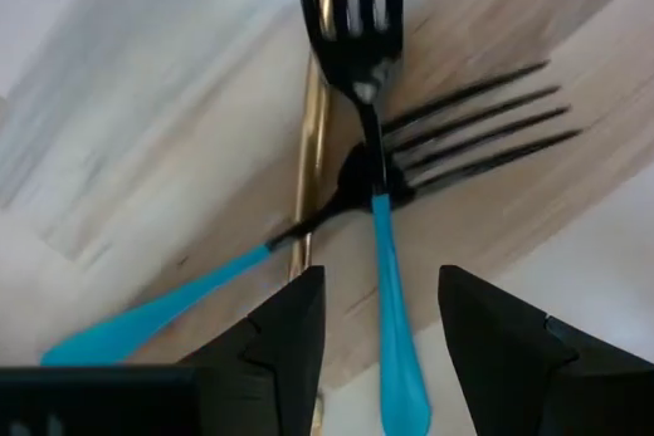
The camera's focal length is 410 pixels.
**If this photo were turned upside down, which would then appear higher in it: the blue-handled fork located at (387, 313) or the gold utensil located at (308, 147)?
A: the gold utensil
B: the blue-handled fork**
B

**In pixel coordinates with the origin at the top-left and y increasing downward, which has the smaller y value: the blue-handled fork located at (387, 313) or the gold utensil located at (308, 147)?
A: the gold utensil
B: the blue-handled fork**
A

